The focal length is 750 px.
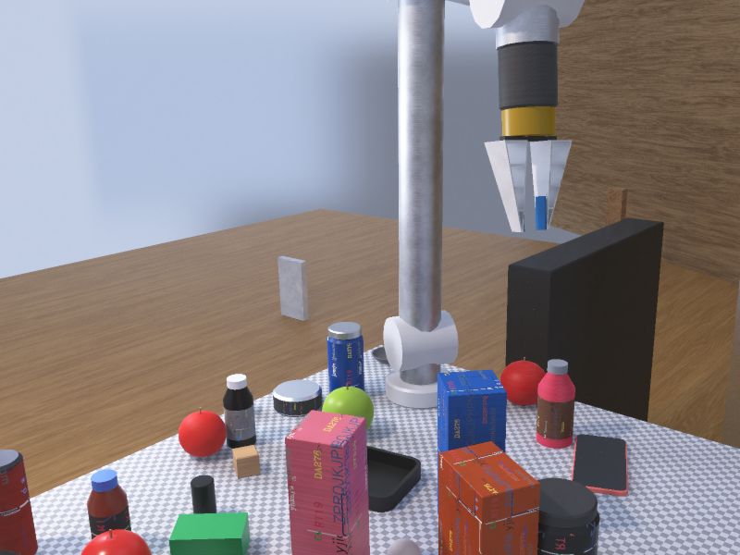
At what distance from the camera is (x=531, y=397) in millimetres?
1260

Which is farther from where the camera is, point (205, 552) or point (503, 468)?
point (205, 552)

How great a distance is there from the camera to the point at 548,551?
2.526 ft

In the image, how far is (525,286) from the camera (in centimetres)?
197.5

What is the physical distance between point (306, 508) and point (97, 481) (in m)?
0.271

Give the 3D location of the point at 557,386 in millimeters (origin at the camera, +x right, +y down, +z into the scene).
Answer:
(282, 163, 1127)

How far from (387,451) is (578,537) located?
39.2cm

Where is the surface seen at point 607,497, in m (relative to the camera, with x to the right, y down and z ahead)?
(0.322, 0.298, 1.018)

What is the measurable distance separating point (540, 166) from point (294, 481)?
18.64 inches

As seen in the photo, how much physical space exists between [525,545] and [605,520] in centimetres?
25.7

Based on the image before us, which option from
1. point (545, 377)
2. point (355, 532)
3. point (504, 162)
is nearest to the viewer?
point (355, 532)

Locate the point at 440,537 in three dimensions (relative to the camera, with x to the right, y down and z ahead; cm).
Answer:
(7.8, 28.9, 83.1)

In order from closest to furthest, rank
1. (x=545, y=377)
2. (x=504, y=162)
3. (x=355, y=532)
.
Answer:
(x=355, y=532) → (x=504, y=162) → (x=545, y=377)

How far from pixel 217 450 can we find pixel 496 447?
503mm

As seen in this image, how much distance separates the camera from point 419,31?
1.134m

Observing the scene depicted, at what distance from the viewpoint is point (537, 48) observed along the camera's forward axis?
860mm

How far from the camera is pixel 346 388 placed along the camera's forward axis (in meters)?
1.198

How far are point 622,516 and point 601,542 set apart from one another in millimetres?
69

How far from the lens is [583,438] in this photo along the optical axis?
115.9 centimetres

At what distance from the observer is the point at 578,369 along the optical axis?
2.144 metres

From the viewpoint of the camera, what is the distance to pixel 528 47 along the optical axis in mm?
860

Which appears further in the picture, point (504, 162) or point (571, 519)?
point (504, 162)

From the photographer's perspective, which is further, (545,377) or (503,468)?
(545,377)
